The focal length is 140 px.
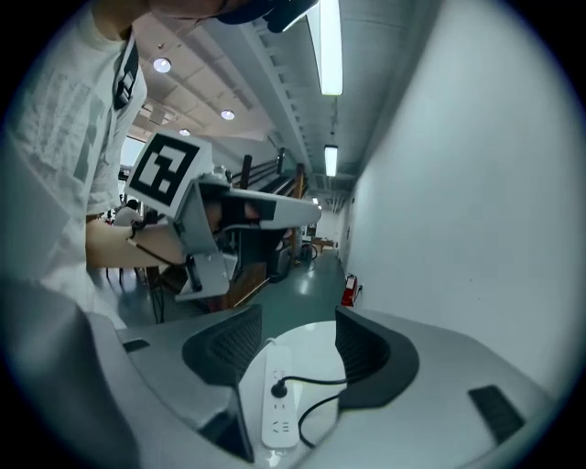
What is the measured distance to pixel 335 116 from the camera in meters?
1.48

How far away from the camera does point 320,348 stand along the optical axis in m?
0.31

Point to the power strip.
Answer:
(277, 422)

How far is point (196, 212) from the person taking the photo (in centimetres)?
10.6

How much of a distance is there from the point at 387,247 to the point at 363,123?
171.2 cm

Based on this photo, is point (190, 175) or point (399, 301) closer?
point (190, 175)

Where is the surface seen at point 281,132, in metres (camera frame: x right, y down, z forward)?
(-0.199, -1.532, 1.728)

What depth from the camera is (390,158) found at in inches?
41.59

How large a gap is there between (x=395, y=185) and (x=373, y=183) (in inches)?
30.12

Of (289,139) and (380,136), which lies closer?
(380,136)

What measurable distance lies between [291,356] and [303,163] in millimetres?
3043

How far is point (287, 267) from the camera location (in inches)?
101.32

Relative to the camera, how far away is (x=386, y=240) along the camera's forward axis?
42.01 inches

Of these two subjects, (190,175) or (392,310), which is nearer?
(190,175)

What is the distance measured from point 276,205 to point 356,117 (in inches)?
85.01

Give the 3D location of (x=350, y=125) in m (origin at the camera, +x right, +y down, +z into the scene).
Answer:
(0.785, -1.593, 1.585)

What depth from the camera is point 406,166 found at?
2.479 feet

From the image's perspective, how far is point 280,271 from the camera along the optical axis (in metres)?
2.34
